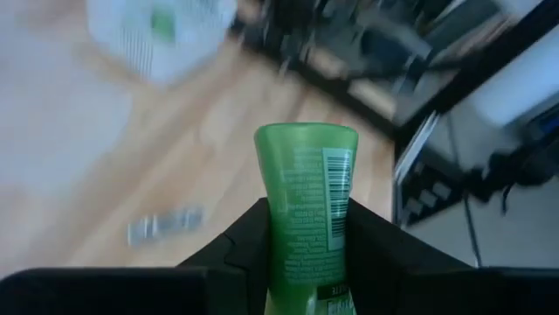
**Question:** How far from the camera would you say point (452, 45) is? Answer in millimeters.
**Answer:** About 1768 mm

**Question:** What's the range from the camera to point (307, 275)? Answer in millimeters.
**Answer:** About 84 mm

**Question:** nearer the camera? point (44, 193) or point (246, 157)
**Answer:** Point (44, 193)

**Question:** How far apart are point (246, 157) and point (130, 253) in real space, point to point? Answer in millimeters.
**Answer:** About 203 mm

**Question:** What's the depth of point (56, 220) in this frame? Answer in millimeters.
**Answer:** About 268 mm

